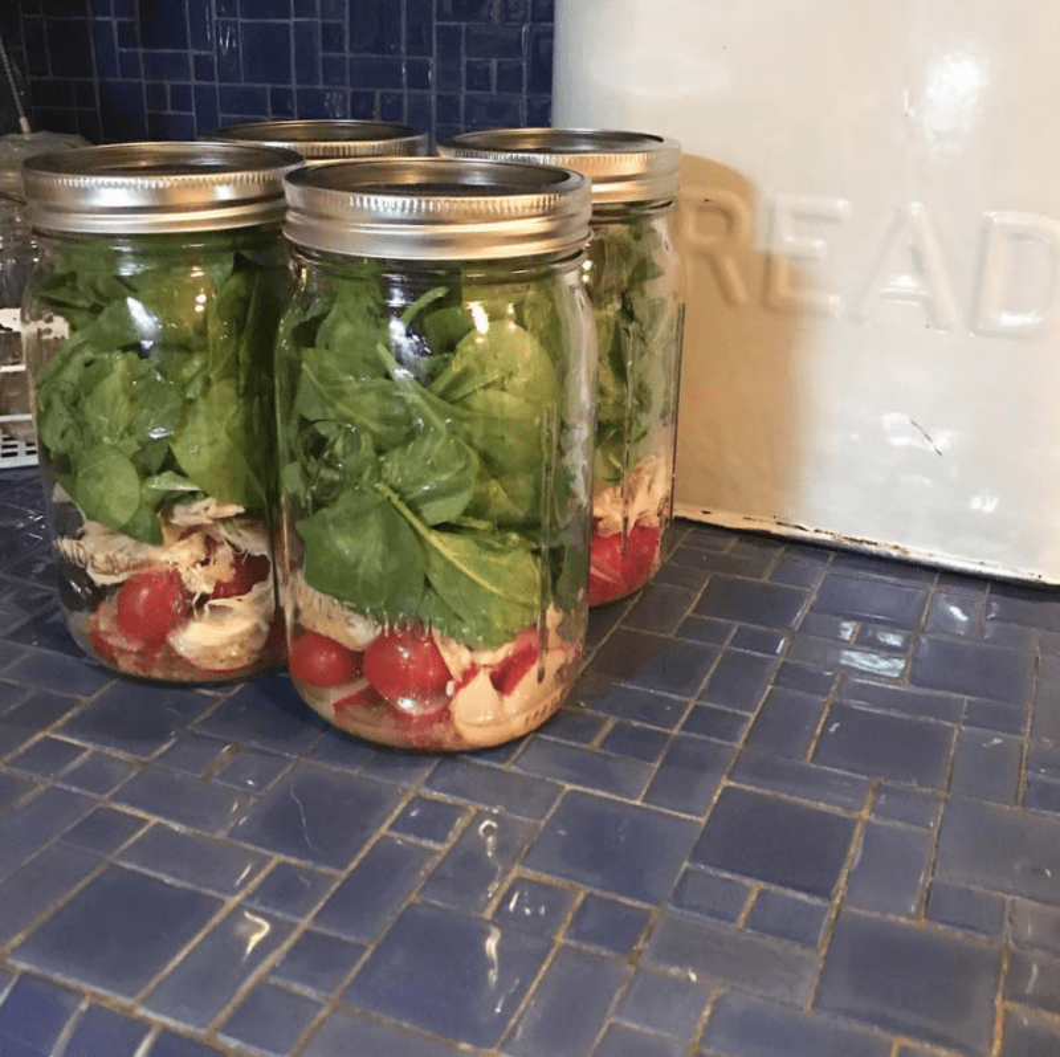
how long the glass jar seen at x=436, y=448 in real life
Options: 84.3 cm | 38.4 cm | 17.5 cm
17.5 cm
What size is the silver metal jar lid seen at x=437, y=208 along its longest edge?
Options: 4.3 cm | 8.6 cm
8.6 cm
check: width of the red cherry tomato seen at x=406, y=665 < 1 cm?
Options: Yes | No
No
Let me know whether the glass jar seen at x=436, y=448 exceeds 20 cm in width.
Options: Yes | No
No
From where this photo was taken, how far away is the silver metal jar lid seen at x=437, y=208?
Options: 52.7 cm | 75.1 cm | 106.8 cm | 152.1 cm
52.7 cm
